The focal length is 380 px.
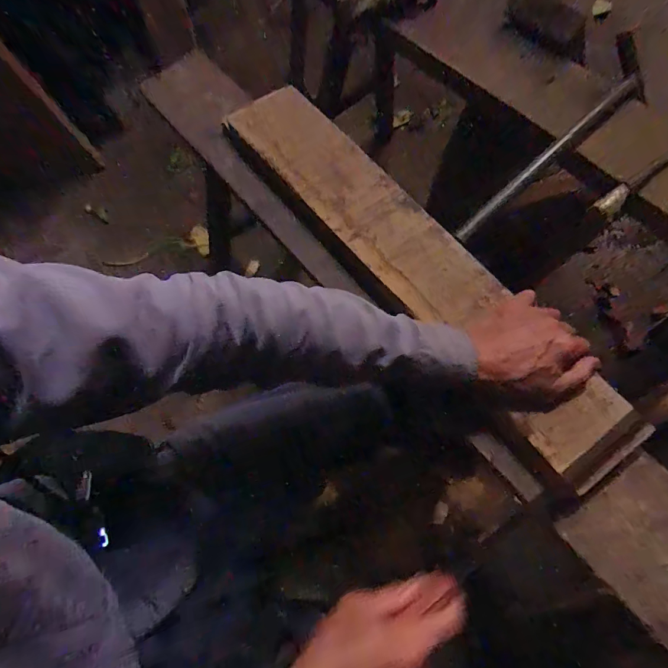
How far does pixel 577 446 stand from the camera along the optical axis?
14.92 inches

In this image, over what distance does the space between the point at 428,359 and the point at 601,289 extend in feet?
1.38

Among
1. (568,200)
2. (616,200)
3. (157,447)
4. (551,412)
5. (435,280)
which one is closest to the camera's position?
(157,447)

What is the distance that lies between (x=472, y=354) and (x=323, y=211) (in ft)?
0.93

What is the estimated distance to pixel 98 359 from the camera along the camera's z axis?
0.23 metres

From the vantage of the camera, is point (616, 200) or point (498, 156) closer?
point (616, 200)

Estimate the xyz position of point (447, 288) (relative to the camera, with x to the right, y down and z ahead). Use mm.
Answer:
(137, -55, 460)

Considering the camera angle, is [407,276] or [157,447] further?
[407,276]

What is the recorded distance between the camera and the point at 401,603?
1.048 ft

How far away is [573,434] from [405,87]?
43.3cm

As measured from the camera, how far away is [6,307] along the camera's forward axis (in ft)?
0.66

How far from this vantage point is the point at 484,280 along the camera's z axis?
458 mm

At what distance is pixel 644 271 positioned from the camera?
55.4 centimetres

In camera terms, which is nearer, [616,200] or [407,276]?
[407,276]

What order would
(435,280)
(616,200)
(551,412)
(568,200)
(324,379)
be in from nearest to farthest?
(324,379), (551,412), (435,280), (616,200), (568,200)

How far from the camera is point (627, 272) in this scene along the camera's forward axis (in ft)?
1.84

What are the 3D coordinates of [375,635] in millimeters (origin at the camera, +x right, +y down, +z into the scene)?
(33, 244, 308)

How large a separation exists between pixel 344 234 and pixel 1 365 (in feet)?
1.24

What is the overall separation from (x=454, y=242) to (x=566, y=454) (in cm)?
27.0

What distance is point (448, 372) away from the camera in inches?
14.01

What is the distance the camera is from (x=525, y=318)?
411 mm

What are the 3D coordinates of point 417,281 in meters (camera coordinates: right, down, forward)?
(0.103, -0.065, 0.467)

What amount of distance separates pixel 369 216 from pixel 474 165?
22.0 cm
